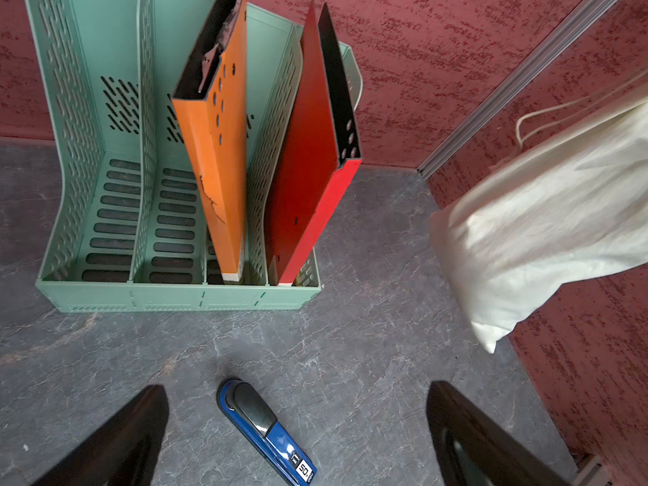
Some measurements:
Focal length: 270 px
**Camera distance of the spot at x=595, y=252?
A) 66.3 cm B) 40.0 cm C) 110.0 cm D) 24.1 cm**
D

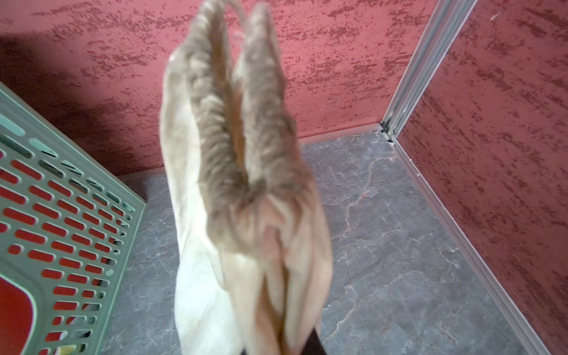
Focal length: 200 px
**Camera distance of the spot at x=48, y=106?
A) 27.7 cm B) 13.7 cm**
A

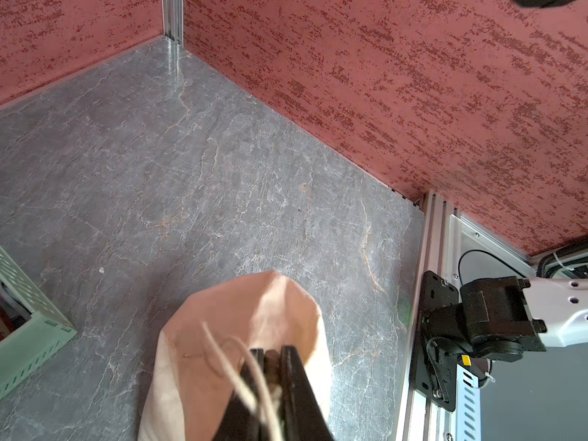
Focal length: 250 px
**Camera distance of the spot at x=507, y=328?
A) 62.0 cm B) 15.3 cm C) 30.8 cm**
C

